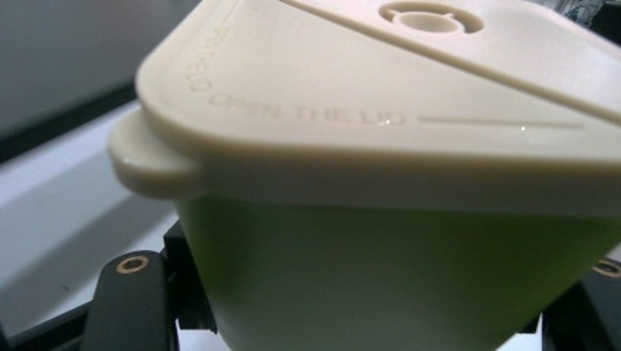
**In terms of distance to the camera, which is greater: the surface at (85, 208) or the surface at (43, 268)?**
the surface at (85, 208)

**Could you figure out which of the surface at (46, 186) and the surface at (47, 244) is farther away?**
the surface at (46, 186)

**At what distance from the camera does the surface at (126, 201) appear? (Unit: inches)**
11.7 in

